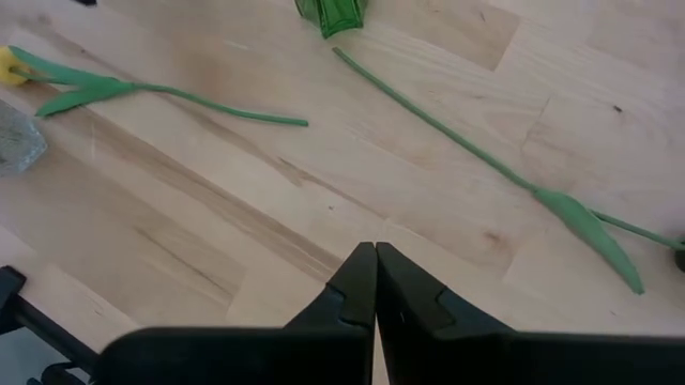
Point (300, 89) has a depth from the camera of 0.291 meters.
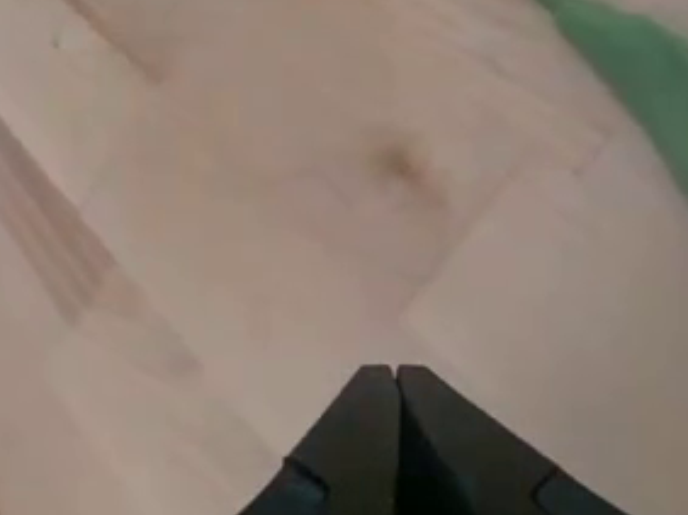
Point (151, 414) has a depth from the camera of 0.208 meters.
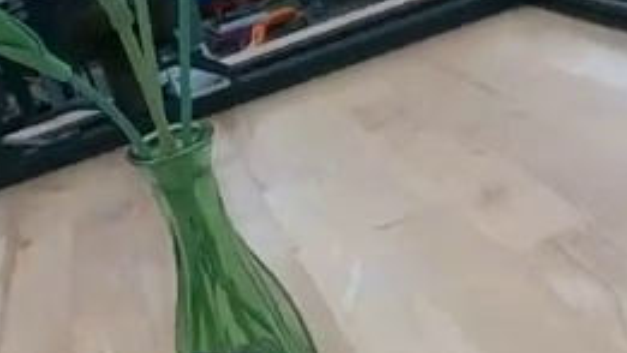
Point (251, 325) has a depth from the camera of 0.324 meters.
